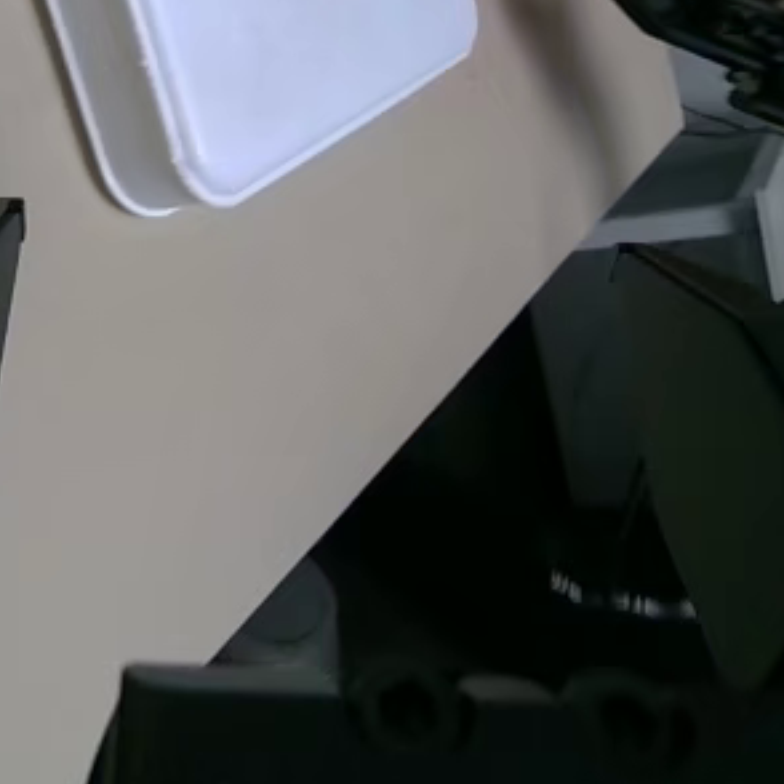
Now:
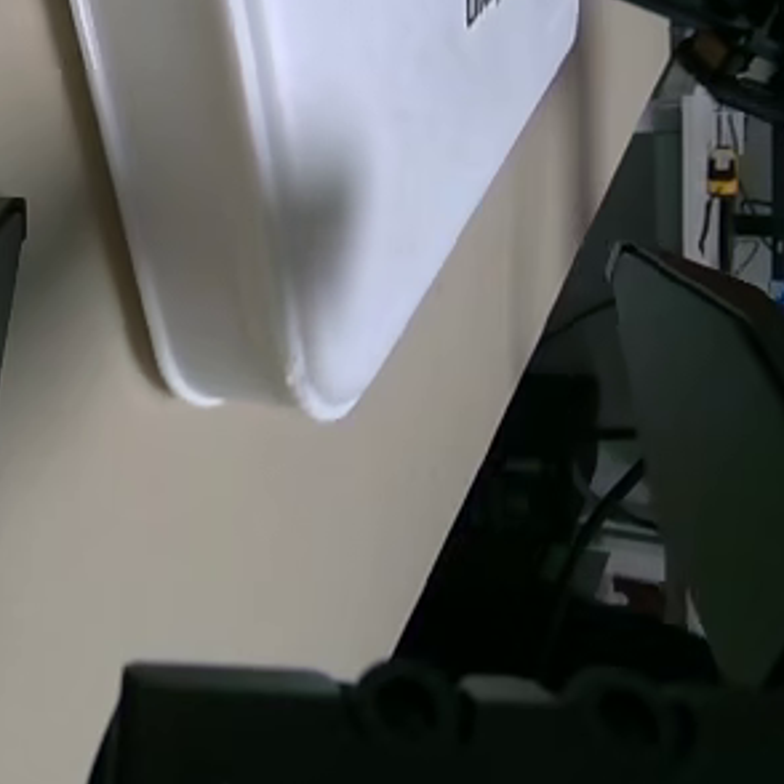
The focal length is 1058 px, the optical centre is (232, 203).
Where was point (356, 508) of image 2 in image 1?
[304, 368]
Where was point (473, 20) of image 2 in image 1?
out of view
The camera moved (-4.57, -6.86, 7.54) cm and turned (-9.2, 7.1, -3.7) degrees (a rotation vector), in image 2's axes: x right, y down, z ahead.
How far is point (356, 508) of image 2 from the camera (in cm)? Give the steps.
In image 1: (304, 368)
Lens distortion: small
Without the rotation = (304, 368) rotated by (9.2, -7.1, 3.7) degrees = (167, 197)
Shift in y = 197 - 508 = -311 px
Pixels from centre = 197 - 203 = -6 px
Depth = (focal length × move down - pixels from centre × move ahead) / shift = (1058 × (-6.86) - (-6) × 7.54) / (-311) = (-7257.88 - (-45.24)) / (-311) = -7212.64 / (-311) = 23.2 cm
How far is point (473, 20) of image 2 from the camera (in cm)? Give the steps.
In image 1: out of view, so can't triangulate
Depth ≈ 19.8 cm
